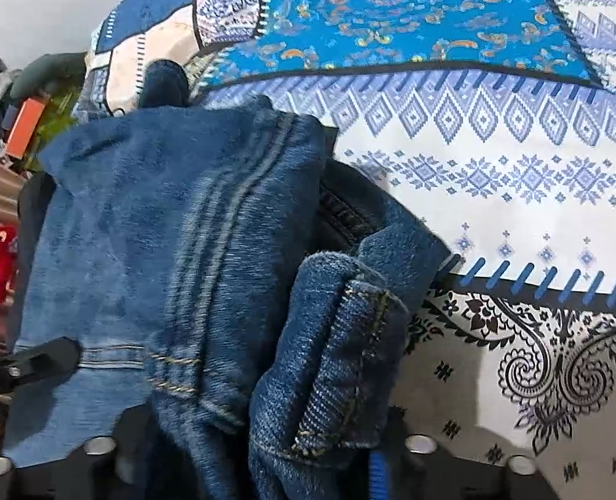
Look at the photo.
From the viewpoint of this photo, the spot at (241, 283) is 9.4 cm away.
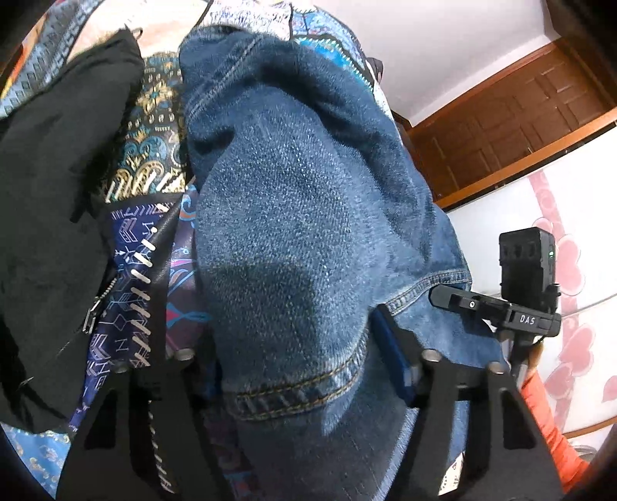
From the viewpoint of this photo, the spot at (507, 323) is 13.5 cm away.
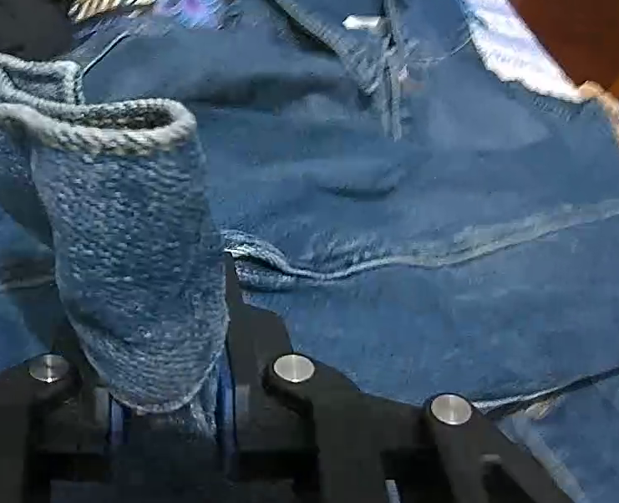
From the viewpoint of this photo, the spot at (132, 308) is 6.4 cm away.
